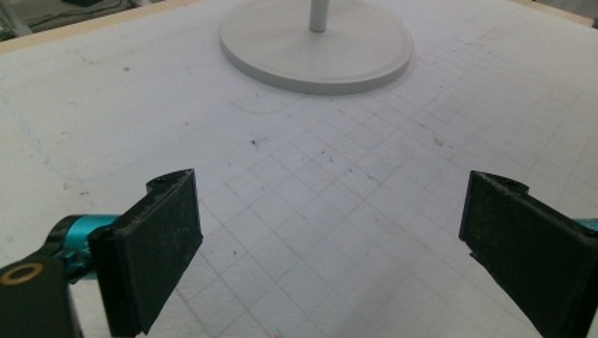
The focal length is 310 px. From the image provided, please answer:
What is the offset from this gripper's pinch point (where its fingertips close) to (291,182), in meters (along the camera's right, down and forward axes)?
(-0.015, 0.002, 0.094)

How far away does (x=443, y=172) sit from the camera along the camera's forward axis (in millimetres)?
223

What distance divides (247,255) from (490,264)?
12.3cm

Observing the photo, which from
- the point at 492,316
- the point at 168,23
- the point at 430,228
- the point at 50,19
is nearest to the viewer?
the point at 492,316

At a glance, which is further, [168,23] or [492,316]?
[168,23]

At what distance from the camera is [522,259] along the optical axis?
0.236 ft

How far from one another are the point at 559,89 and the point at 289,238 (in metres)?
0.32

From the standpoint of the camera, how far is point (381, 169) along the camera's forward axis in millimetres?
221

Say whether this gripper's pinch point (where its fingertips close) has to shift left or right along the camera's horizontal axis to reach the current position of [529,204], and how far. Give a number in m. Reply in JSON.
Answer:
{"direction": "right", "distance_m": 0.044}

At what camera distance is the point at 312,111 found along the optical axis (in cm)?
25.8

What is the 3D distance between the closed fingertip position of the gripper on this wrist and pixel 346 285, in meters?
0.08

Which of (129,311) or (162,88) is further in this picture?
(162,88)

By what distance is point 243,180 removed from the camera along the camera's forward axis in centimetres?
20.6

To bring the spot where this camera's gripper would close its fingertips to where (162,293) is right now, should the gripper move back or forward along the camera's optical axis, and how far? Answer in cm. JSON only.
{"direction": "back", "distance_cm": 3.7}

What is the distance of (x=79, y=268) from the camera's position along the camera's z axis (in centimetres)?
6.8

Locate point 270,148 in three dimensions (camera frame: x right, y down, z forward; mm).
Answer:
(-22, -15, 227)

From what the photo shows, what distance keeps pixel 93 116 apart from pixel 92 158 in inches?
1.87

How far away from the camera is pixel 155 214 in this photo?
0.07 meters

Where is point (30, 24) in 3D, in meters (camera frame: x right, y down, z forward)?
(-1.327, -0.714, 1.503)

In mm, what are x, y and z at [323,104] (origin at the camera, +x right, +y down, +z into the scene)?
(21, -55, 265)

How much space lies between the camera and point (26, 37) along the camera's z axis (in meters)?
0.31

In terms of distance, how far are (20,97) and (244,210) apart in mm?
216

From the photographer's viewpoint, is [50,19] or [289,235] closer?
[289,235]

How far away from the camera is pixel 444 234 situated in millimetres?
189

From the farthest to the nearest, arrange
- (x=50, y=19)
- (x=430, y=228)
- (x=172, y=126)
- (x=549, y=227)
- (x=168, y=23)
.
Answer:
(x=50, y=19)
(x=168, y=23)
(x=172, y=126)
(x=430, y=228)
(x=549, y=227)

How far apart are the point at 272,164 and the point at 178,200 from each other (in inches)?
5.24

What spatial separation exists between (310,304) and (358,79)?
197mm
